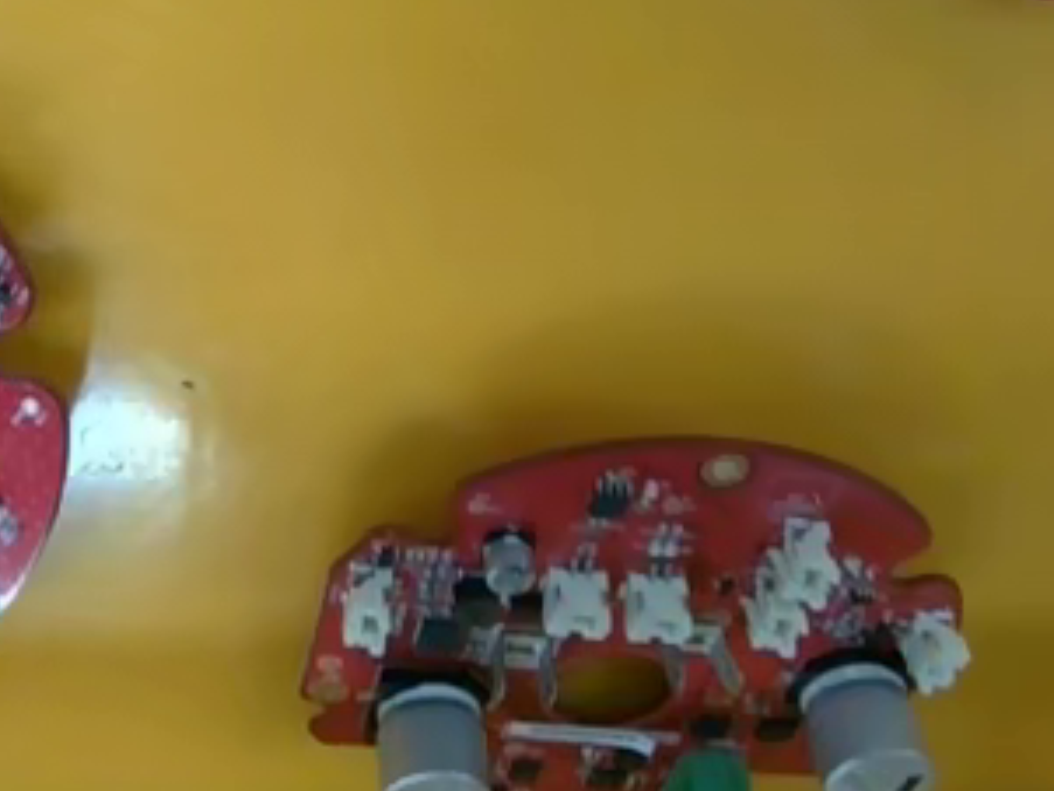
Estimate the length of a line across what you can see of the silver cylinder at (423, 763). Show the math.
Actual span ≈ 1.5 cm
Edge pixels: (378, 768), (483, 757)
Apparent span = √((483 − 378)² + (768 − 757)²) = 106 px
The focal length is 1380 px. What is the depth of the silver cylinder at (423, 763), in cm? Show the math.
Distance from the camera = focal length × actual span ÷ apparent span = 1380 × 1.5 ÷ 106 = 19.5 cm
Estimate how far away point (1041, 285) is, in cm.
18.0
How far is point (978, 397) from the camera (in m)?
0.19
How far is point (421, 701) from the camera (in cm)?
19.7
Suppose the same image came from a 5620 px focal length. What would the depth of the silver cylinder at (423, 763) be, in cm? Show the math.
Distance from the camera = focal length × actual span ÷ apparent span = 5620 × 1.5 ÷ 106 = 79.5 cm
